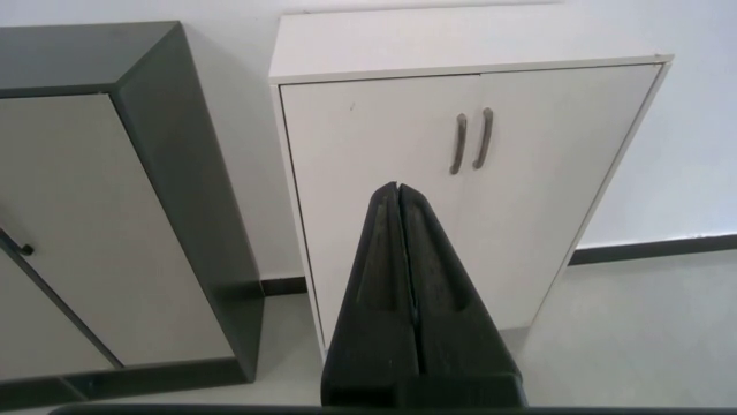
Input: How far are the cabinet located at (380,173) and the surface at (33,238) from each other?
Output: ~0.517 m.
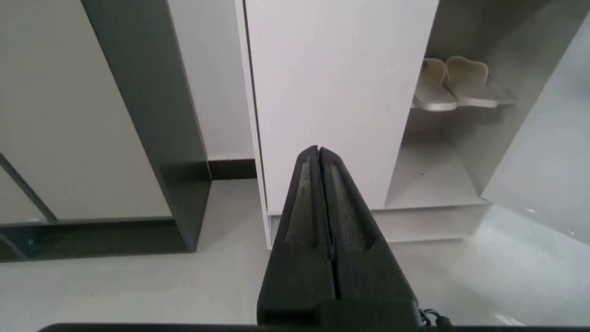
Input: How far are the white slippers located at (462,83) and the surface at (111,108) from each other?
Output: ~0.615 m.
